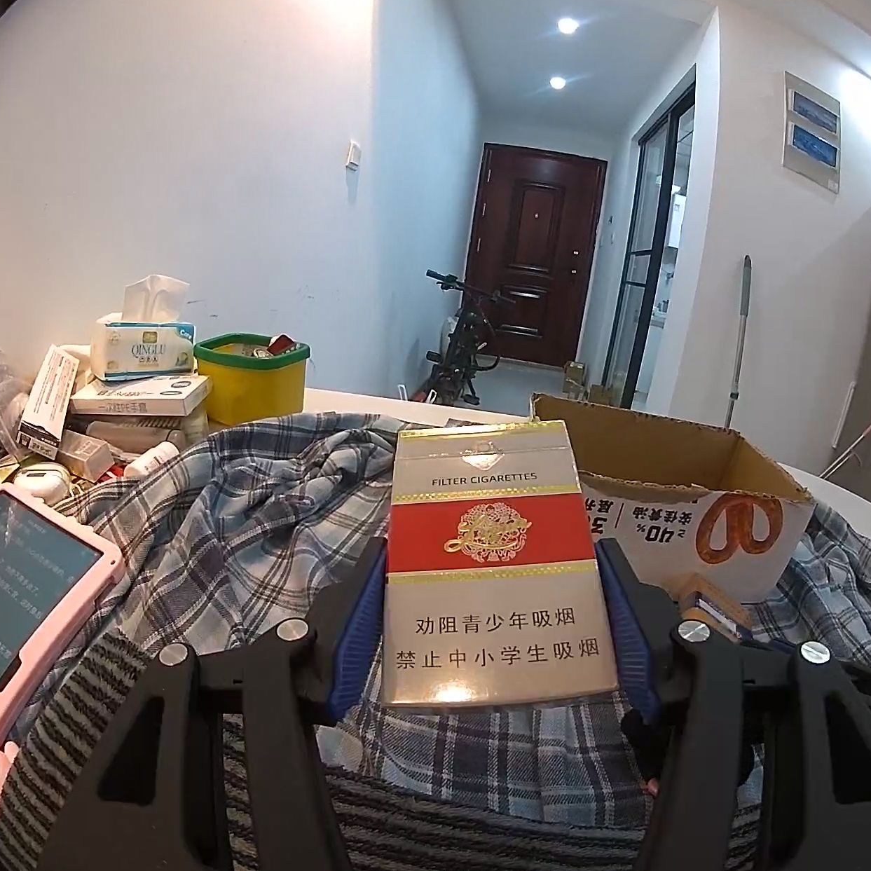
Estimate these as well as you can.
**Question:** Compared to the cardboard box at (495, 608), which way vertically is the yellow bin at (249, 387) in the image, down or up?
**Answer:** Up.

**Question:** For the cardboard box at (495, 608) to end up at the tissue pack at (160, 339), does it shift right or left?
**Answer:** Left.

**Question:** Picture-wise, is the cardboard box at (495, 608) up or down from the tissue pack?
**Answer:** Down.

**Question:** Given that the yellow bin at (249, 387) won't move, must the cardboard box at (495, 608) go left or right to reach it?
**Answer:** Left.

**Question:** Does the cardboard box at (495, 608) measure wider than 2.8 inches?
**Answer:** No.

